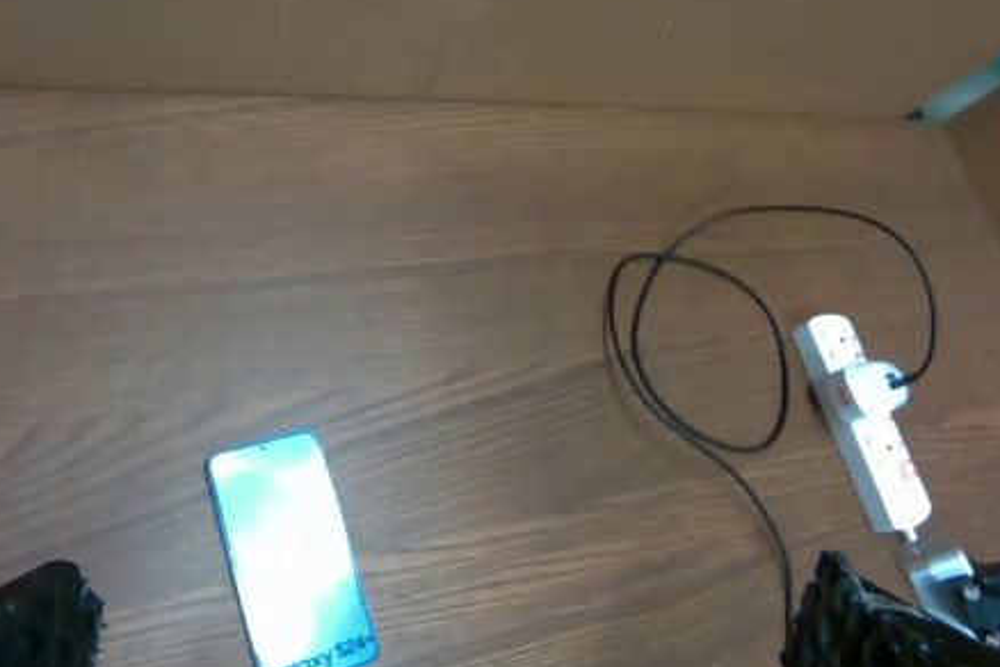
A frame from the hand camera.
Laterally, the phone lies away from the gripper tips by 10.9 cm to the left.
The phone lies ahead of the gripper tips, along the gripper axis, by 29.8 cm.
